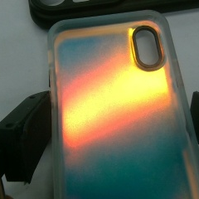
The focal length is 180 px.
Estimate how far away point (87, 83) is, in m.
0.089
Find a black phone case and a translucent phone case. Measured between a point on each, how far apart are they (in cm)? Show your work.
Black phone case: pixel (92, 8), depth ~ 9.8 cm
Translucent phone case: pixel (113, 112), depth ~ 8.4 cm
Difference across the image ~ 5.7 cm
Depth difference = 9.8 - 8.4 = 1.4 cm
Straight-line distance = sqrt(difference across the image**2 + depth difference**2) = sqrt(5.7**2 + 1.4**2) = 5.9 cm
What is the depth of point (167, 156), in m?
0.078
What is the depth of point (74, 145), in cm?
7.9
